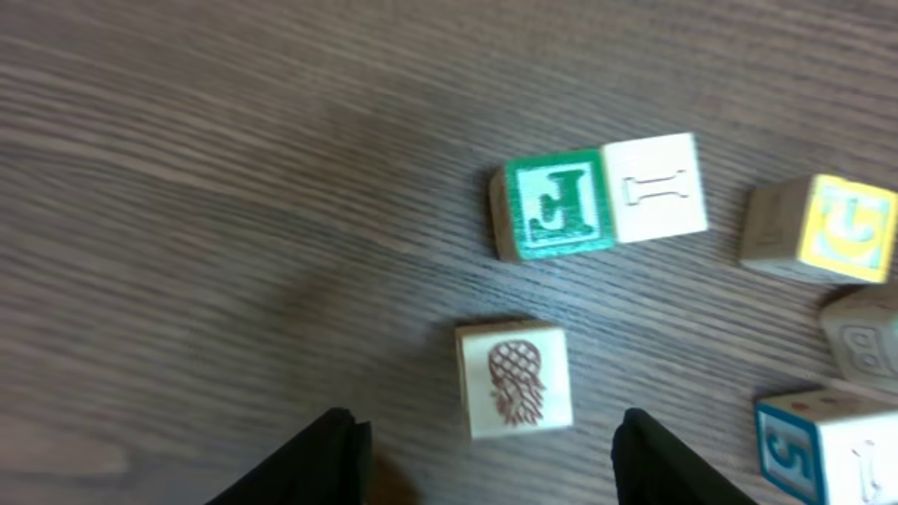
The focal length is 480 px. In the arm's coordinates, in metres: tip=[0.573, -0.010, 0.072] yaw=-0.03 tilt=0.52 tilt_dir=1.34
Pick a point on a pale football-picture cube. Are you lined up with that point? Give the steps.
Pale football-picture cube: pixel (510, 353)
Spot straight below the gripper: (447, 375)
Offset right in the picture: about 0.017 m
Offset up in the picture: about 0.012 m
Picture right, in the arm's axes = (cos(yaw), sin(yaw)) = (cos(-0.03), sin(-0.03)) = (1.000, -0.030)
Picture up, in the arm's axes = (-sin(yaw), cos(yaw)) = (0.030, 1.000)
Move = offset right * picture right + offset up * picture up = 0.017 * (1.000, -0.030) + 0.012 * (0.030, 1.000) = (0.017, 0.011) m
Goal = tip + move = (0.573, -0.010) + (0.017, 0.011) = (0.590, 0.001) m
Length of the move = sqrt(0.017^2 + 0.011^2) = 0.02025 m
Lined up (within 0.02 m)? 0.02025 >= 0.02, so no
